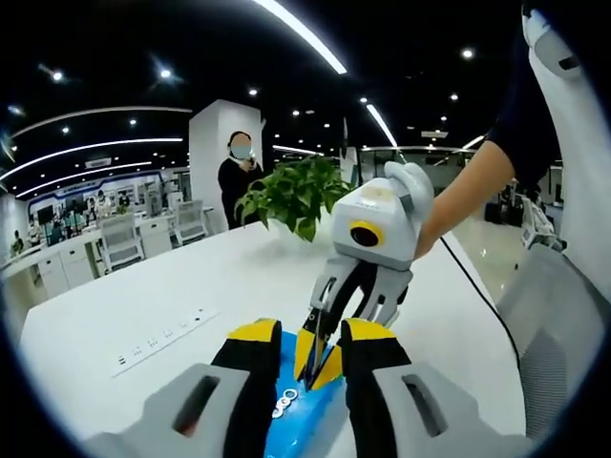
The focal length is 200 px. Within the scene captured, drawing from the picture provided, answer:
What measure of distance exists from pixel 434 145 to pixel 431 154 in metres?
0.316

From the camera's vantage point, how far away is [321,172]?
26.21 inches

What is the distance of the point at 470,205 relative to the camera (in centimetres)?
18.6

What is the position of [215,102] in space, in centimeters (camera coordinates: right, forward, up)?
(-160.5, 264.8, 215.6)

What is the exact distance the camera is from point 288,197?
0.608 m

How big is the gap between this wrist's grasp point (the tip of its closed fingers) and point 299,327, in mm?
246

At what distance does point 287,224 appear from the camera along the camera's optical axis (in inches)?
24.32

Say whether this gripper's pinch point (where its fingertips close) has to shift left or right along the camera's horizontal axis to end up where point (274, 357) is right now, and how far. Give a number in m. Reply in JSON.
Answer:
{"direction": "left", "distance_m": 0.019}

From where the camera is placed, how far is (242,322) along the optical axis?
345 mm

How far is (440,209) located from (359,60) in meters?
3.387

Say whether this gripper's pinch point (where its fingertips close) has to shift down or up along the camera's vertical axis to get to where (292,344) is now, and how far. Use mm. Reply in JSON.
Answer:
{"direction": "down", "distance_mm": 101}

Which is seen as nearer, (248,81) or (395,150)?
(248,81)

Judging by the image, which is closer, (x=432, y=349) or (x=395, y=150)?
(x=432, y=349)

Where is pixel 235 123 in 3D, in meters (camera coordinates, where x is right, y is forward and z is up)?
(-1.297, 2.993, 1.847)

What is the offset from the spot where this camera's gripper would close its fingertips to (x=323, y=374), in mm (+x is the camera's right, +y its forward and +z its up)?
(7, 15, -57)

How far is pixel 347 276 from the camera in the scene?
0.180m

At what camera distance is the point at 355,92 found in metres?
3.285

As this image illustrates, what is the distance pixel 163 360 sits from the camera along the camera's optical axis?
21.4 centimetres

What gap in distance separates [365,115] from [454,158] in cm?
296.5

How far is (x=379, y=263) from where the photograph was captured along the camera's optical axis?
0.169 m

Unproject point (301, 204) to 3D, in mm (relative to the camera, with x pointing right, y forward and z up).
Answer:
(-27, 613, 76)

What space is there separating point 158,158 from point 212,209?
376.0 cm

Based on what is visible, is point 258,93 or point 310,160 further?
point 258,93

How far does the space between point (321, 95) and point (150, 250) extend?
3954 mm

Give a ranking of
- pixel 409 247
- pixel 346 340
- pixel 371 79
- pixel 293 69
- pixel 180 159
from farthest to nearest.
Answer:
pixel 180 159 > pixel 371 79 > pixel 293 69 > pixel 409 247 > pixel 346 340

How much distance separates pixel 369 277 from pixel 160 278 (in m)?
0.641

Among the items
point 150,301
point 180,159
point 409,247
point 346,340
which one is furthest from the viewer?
point 180,159
